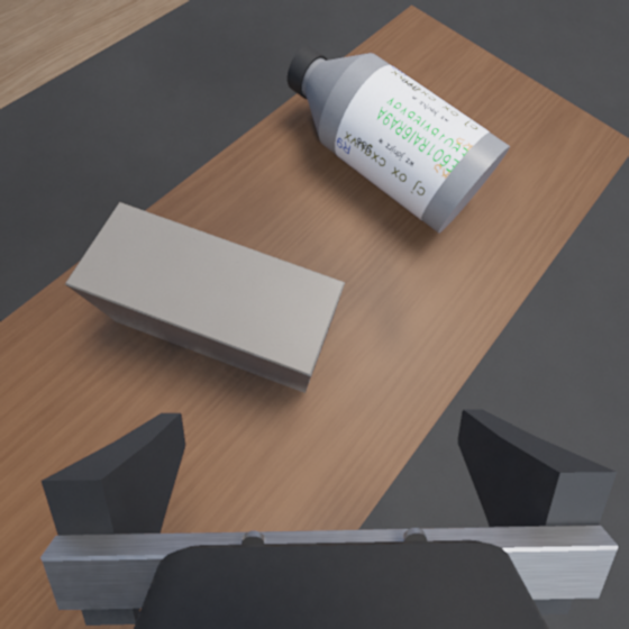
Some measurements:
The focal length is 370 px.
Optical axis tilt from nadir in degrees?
20
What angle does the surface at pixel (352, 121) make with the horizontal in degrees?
58
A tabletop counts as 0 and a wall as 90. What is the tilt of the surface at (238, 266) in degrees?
0
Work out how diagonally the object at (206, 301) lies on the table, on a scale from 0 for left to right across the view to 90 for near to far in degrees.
20
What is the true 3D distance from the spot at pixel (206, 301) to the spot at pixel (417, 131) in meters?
0.158
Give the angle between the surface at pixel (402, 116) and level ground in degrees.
24
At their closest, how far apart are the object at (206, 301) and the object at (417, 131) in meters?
0.086
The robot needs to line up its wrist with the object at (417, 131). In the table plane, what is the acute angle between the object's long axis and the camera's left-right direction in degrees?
42
